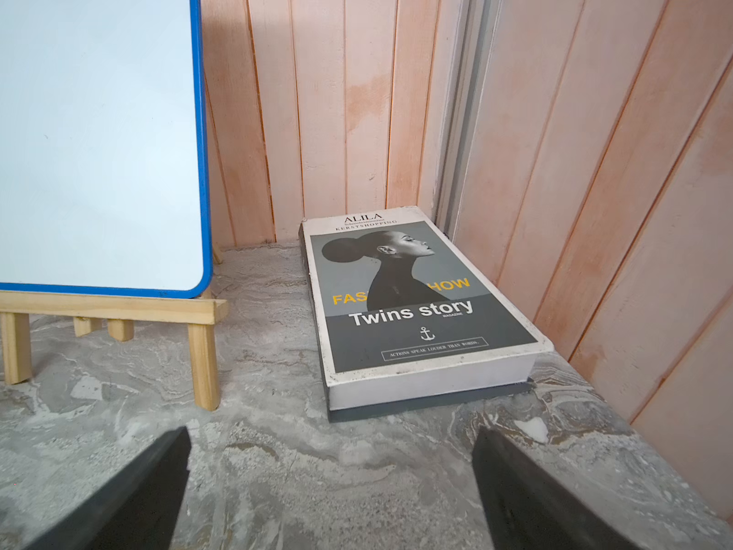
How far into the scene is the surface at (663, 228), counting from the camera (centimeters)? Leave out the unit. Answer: 26.8
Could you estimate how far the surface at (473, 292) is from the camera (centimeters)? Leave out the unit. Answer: 30.8
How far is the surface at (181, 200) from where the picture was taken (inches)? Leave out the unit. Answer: 8.1
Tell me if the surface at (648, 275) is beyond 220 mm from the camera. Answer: Yes.
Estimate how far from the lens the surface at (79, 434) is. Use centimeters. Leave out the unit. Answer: 21.3
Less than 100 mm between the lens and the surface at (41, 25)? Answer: No.
